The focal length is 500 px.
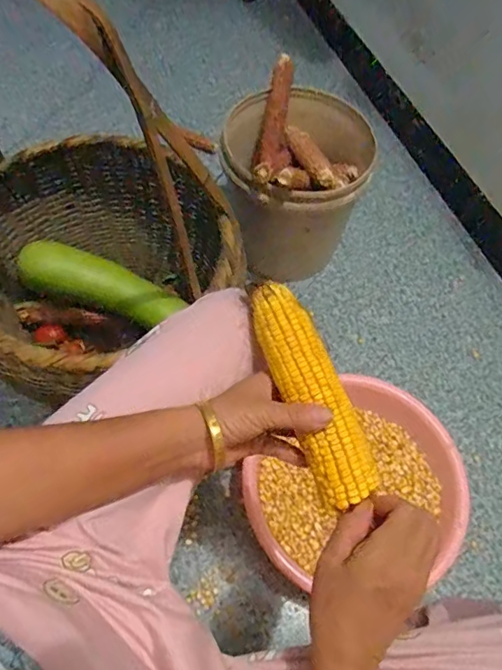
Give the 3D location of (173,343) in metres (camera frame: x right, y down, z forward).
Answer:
(-0.067, 0.007, 0.427)

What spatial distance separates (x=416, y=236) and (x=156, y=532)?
2.803ft

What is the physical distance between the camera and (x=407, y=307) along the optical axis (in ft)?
3.160

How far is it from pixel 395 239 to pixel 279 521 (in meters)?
0.634

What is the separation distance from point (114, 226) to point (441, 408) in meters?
0.654

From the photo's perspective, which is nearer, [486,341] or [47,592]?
[47,592]

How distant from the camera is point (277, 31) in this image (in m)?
1.403

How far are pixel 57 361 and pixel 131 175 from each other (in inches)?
14.95

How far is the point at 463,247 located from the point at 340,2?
709 millimetres

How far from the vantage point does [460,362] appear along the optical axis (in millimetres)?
909

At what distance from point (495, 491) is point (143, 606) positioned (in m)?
0.653

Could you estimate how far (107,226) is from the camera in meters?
0.861

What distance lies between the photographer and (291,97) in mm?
855

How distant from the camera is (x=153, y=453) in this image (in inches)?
14.34

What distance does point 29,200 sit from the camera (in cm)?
77.7

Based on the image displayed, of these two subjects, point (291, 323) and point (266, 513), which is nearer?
point (291, 323)

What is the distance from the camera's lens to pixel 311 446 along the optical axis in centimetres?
38.9

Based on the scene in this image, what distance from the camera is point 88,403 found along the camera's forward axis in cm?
40.3

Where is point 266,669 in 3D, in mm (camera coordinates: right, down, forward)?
(12, 251, 372)

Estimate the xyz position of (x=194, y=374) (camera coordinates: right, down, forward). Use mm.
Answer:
(-48, 34, 423)

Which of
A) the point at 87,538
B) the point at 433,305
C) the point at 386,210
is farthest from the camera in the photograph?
the point at 386,210

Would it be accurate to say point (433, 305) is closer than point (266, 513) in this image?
No

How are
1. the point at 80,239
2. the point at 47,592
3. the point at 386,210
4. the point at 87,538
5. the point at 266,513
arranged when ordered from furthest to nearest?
the point at 386,210
the point at 80,239
the point at 266,513
the point at 87,538
the point at 47,592
